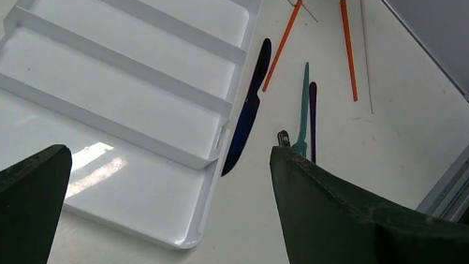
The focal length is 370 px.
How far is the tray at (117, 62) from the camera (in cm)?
41.6
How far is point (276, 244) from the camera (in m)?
0.413
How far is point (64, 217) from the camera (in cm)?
35.7
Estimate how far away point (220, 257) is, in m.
0.388
